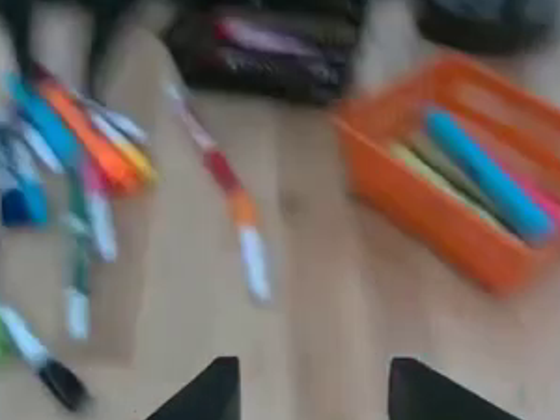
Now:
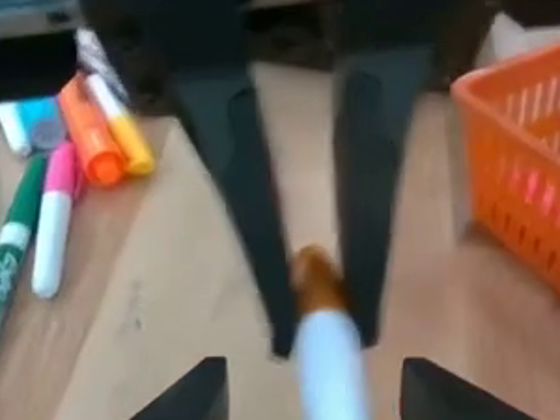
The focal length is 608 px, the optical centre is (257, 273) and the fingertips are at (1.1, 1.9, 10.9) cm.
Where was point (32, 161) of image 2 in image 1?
[69, 177]
